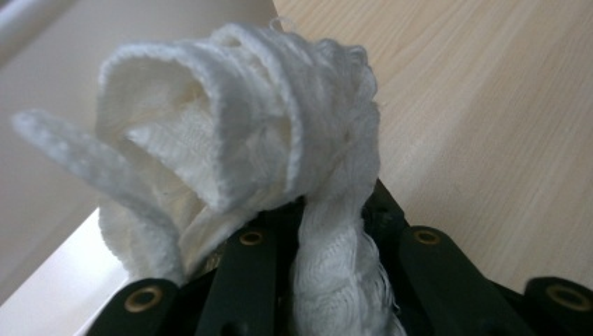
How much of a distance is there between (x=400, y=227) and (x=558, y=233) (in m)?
0.109

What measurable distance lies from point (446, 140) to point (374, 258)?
128 mm

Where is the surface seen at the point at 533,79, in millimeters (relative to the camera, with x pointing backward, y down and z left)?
(-174, -52, -137)

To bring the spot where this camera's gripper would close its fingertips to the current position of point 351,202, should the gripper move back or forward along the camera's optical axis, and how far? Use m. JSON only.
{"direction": "back", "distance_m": 0.038}

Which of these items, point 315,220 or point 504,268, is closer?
point 315,220

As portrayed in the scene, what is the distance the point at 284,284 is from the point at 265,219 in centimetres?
1.8

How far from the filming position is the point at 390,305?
0.067m

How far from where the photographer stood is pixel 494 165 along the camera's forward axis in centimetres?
15.9

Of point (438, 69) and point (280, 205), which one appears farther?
point (438, 69)

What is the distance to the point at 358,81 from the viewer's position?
0.083 meters

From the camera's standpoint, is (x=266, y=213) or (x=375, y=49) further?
(x=375, y=49)

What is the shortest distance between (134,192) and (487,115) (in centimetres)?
18.2

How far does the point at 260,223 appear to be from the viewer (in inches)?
3.20

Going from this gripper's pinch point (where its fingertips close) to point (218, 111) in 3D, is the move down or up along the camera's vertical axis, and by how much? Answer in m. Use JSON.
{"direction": "up", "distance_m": 0.019}

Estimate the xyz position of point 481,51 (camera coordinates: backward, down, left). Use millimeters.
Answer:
(-194, -75, -119)

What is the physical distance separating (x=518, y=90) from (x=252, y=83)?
0.581 feet

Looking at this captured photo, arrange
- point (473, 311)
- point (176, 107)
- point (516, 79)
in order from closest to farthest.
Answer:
point (473, 311)
point (176, 107)
point (516, 79)

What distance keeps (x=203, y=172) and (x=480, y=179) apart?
146mm

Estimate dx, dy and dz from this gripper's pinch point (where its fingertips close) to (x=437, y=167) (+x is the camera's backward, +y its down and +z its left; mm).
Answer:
(-54, -8, -68)

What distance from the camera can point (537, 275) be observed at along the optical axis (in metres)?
0.132

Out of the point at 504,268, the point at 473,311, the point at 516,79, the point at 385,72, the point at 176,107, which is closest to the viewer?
the point at 473,311

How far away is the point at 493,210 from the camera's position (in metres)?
0.149

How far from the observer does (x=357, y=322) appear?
0.061 m

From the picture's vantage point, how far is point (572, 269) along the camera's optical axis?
12.9 cm

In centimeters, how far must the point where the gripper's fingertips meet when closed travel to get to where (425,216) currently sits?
7.4

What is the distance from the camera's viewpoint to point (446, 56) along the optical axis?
200 mm

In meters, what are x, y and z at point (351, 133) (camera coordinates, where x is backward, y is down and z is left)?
(-0.079, -0.009, -0.014)
